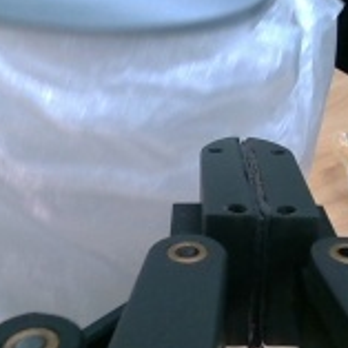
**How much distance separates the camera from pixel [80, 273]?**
0.160 meters

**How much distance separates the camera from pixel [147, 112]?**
0.130 meters

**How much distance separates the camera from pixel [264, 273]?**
0.087 meters

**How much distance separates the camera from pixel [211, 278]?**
0.070 meters

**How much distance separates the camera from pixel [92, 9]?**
0.126 meters

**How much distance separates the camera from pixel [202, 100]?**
0.134 meters

